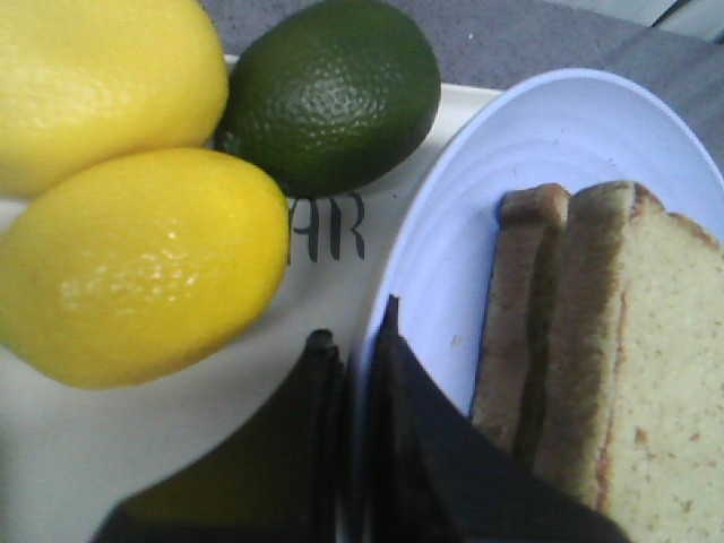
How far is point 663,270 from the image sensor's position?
0.159 meters

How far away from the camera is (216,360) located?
182mm

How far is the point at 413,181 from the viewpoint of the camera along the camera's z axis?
0.263 meters

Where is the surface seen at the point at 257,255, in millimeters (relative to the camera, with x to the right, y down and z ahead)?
(-29, 2, 151)

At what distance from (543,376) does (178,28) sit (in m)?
0.144

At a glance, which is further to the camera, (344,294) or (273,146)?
(344,294)

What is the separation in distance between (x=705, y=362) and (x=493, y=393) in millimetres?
62

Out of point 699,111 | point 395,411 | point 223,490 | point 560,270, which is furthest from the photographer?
point 699,111

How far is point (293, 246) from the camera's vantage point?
0.214 meters

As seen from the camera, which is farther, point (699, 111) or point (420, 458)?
point (699, 111)

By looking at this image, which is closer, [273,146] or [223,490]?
[223,490]

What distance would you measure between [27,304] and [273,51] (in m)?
0.108

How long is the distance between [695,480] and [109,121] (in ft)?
0.616

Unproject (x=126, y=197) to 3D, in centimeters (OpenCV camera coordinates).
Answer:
(-5.7, -1.2, 13.5)

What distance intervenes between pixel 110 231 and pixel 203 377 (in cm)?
6.5

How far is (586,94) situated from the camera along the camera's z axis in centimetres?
17.8

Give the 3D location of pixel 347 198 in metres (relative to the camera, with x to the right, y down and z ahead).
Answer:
(-0.006, -0.021, 0.238)

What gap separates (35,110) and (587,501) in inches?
6.44

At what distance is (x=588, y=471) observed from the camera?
140 mm

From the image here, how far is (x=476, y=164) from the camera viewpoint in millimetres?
181

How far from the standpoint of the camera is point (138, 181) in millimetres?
138

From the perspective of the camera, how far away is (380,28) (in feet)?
0.636

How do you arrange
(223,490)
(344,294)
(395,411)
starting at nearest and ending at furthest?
(223,490), (395,411), (344,294)
